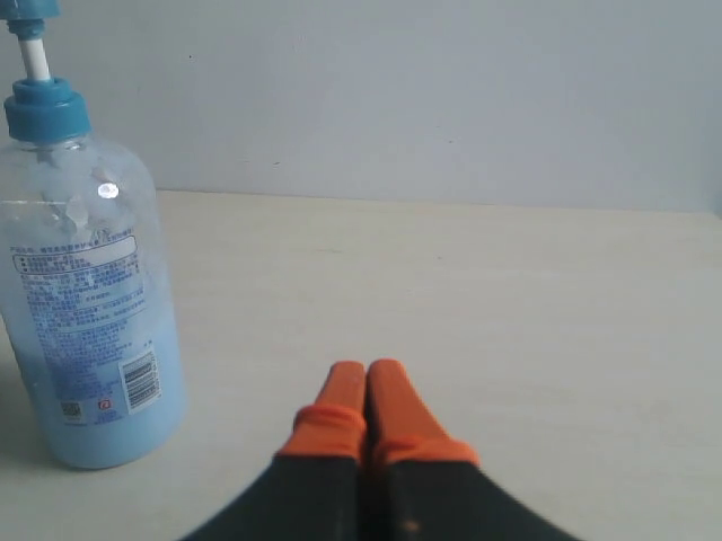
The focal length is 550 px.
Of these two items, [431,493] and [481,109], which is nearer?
[431,493]

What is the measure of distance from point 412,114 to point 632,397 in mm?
383

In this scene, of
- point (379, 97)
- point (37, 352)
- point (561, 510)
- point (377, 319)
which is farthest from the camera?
point (379, 97)

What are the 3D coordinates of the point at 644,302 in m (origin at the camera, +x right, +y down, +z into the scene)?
(0.267, 0.050, 0.524)

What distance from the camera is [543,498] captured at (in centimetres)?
33.5

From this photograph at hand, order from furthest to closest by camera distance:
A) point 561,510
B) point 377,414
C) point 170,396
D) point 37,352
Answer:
point 170,396 → point 561,510 → point 37,352 → point 377,414

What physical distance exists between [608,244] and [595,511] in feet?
1.200

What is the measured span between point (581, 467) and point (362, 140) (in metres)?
0.434

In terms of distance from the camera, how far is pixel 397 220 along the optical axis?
659 mm

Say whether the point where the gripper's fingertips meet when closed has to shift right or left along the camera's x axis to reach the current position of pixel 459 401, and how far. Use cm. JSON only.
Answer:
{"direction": "right", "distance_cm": 7.1}

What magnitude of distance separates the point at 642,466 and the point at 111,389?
1.081 ft

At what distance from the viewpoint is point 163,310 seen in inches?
12.98

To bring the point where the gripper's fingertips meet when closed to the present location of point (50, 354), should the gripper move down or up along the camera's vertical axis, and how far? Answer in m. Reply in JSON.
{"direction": "down", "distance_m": 0.022}

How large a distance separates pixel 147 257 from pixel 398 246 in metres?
0.339

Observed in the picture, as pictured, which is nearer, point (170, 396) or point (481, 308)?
point (170, 396)

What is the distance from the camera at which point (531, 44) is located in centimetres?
60.5

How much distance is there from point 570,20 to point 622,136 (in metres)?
0.151

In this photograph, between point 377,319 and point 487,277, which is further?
point 487,277

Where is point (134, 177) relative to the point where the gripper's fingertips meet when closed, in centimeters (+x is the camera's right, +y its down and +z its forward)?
(-12.0, -7.2, 17.5)

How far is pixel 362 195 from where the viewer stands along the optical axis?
705mm

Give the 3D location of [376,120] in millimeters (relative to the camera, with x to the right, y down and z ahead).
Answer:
(20, -152, 655)

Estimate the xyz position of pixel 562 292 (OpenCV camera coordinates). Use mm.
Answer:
(195, 41, 535)

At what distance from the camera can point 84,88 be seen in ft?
2.141

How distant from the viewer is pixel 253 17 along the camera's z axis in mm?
604

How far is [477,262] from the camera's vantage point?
579 millimetres

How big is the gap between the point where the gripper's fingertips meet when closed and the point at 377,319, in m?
0.367

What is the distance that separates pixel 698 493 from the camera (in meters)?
0.343
